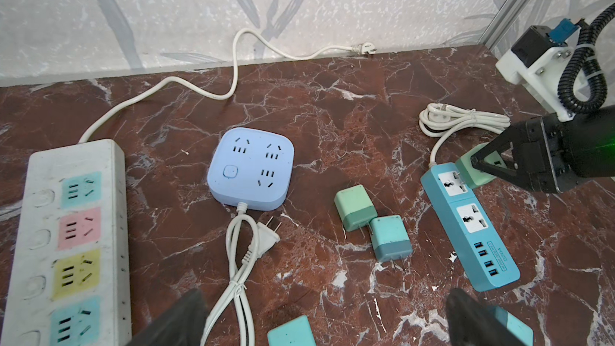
[request] Scanning upward from the bottom edge of the image, which of the teal plug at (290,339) or the blue power strip at (487,261) do you hit first?
[reply] The teal plug
[request] With y growing downward, would a filter keeping objects whose y is greater than the y of the blue power strip at (487,261) keep the teal plug?
[reply] Yes
[request] With a barrier placed midway between the blue power strip at (487,261) and the long white power strip at (66,319), which side of it in the image, right or left, would the arm reach to grab the blue power strip at (487,261)?
[reply] Right
[request] If the camera were pointing due north, would the blue power strip at (487,261) be east or west of the teal plug?
[reply] East
[request] Would nudging the long white power strip at (66,319) rightward in the camera's view give it more room from the teal plug?
[reply] No
